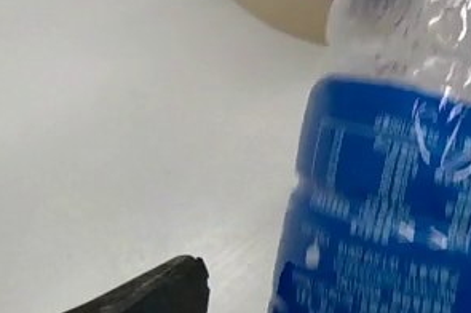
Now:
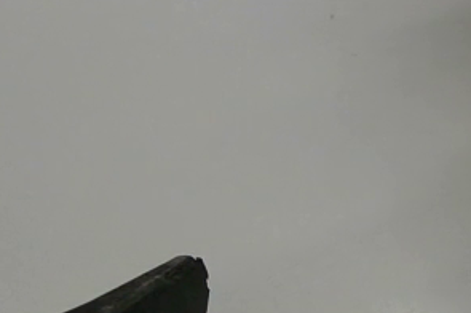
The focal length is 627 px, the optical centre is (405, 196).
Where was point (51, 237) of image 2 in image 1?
out of view
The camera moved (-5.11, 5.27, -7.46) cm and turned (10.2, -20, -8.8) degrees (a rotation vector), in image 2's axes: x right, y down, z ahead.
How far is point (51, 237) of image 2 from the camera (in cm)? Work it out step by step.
Same point in image 1: out of view, so can't triangulate
Estimated depth: about 41.4 cm
